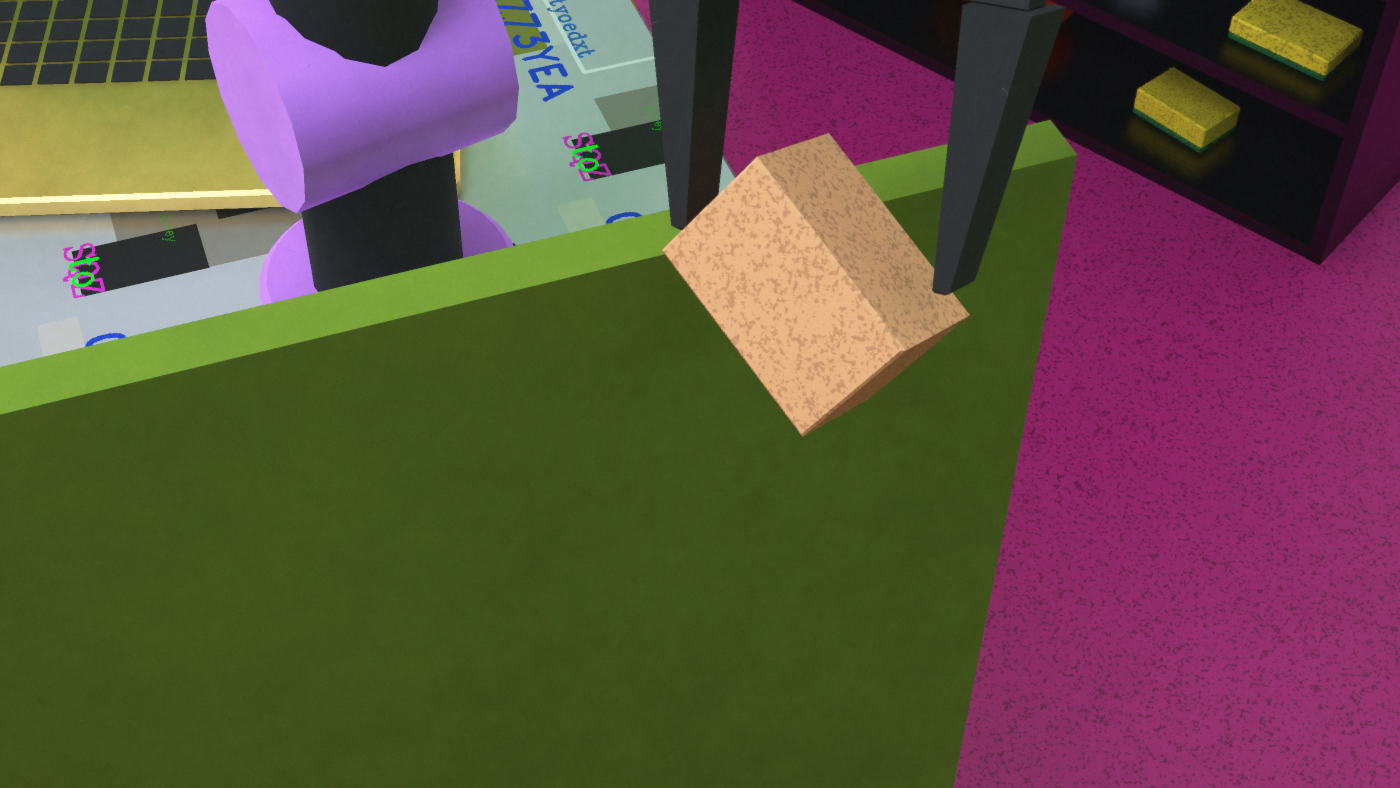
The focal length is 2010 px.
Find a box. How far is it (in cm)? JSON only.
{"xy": [813, 281], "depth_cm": 54.3}
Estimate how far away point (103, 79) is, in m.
1.052
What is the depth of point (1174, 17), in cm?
211.8
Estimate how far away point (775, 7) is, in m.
2.423
